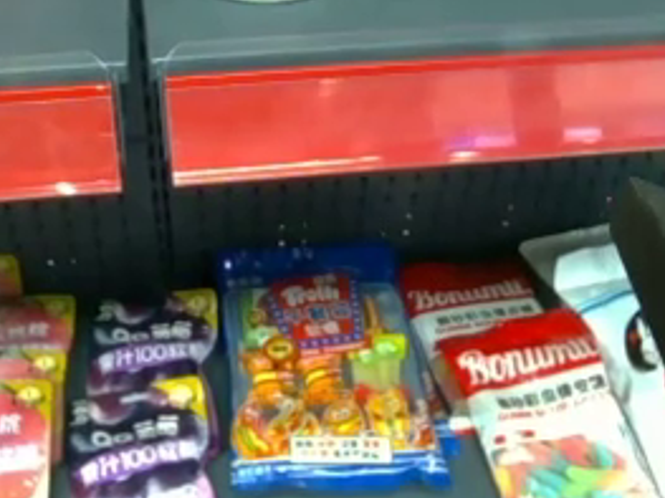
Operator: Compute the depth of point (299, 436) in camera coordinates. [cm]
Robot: About 62.0 cm from the camera.
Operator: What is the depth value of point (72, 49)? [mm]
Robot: The camera is 286 mm from point (72, 49).
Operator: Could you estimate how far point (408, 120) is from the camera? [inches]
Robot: I'd say 11.9 in.
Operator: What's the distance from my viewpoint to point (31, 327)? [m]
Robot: Approximately 0.691 m.
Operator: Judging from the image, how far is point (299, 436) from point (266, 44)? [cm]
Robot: I get 39.3 cm.
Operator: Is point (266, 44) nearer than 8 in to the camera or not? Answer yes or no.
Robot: No.
